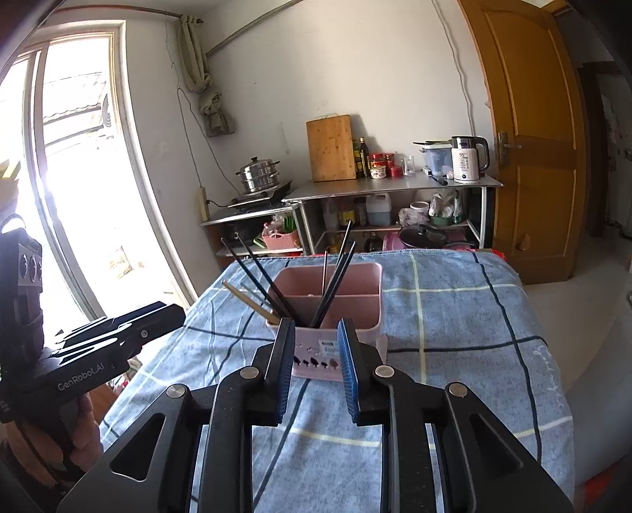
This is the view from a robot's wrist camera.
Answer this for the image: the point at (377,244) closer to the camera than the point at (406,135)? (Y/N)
N

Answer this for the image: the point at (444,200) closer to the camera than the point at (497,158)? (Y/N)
N

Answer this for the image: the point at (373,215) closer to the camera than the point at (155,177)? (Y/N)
N

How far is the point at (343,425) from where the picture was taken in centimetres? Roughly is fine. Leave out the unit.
26

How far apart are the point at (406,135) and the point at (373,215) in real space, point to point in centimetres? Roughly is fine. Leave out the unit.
59

